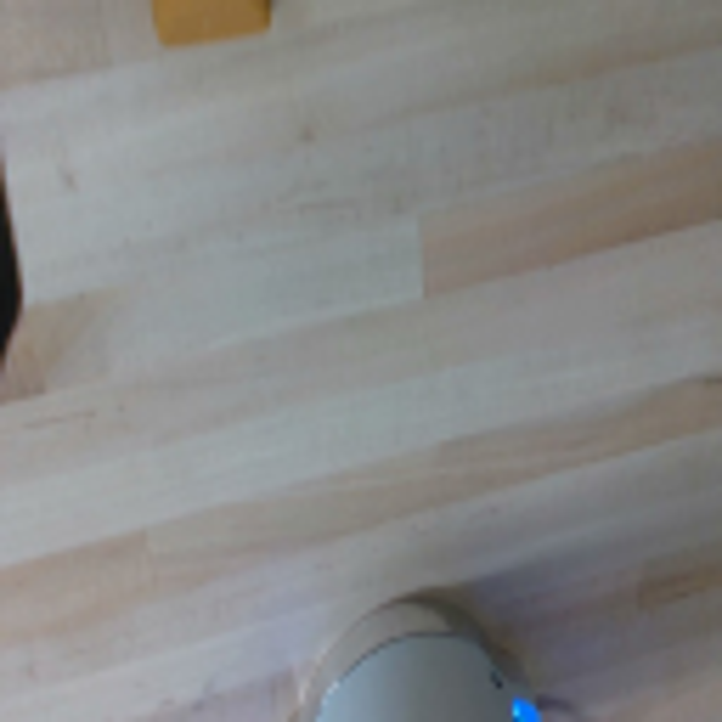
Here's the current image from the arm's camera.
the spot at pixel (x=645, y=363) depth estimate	410 millimetres
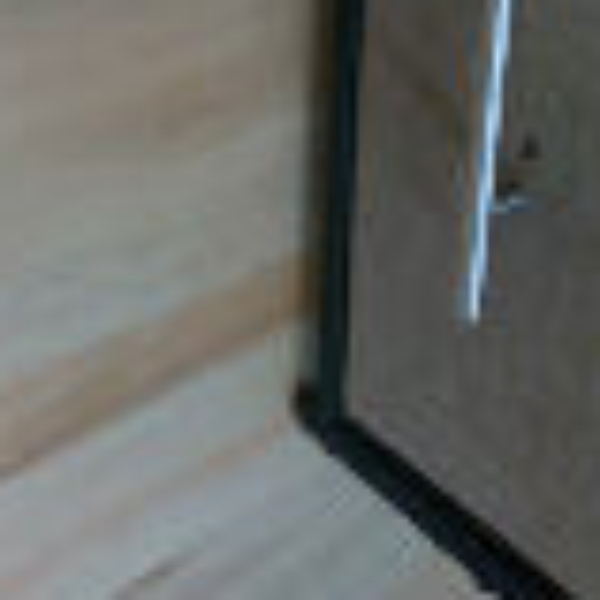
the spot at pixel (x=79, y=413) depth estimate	432 millimetres
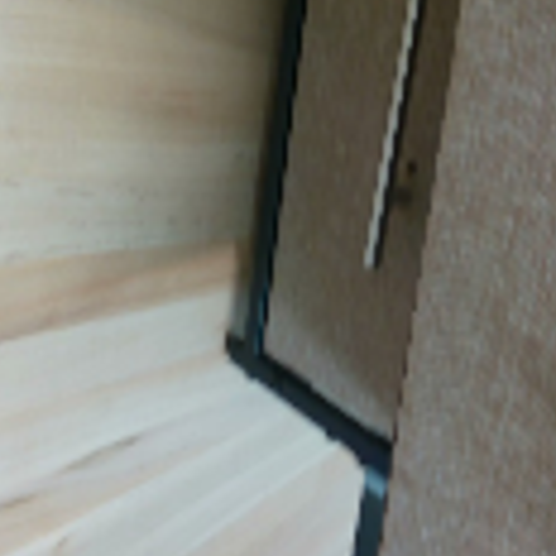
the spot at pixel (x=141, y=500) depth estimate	451 millimetres
